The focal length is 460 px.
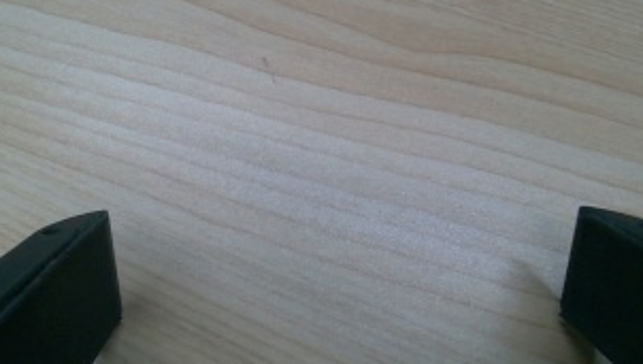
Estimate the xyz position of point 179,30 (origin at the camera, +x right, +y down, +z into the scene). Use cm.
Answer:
(-4.7, -5.0, 15.2)

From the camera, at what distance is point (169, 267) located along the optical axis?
0.12 meters

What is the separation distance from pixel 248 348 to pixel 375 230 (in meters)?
0.04

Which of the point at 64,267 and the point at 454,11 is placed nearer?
the point at 64,267

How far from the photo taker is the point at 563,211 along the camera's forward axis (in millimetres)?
129

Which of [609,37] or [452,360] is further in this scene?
[609,37]

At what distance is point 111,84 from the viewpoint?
14.5cm

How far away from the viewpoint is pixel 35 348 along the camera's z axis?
6.7 cm

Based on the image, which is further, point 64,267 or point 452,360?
point 452,360

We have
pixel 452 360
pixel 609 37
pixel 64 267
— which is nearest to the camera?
pixel 64 267

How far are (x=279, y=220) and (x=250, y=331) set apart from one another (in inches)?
1.20

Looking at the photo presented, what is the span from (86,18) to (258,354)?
125 millimetres

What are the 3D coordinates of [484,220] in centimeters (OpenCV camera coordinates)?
(4.4, 1.1, 12.8)

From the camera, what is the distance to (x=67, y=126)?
14.0 centimetres

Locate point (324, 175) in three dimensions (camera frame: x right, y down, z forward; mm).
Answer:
(1, -2, 133)

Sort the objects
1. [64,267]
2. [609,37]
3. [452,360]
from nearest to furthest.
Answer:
[64,267] → [452,360] → [609,37]

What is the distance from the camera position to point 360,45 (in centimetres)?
14.9

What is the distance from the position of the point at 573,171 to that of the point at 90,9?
0.16 m

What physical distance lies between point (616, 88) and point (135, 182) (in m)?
0.14

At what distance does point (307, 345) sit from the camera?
0.12m

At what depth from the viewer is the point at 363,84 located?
144mm

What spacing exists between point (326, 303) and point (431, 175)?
0.05m

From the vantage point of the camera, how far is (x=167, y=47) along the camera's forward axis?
0.15 metres
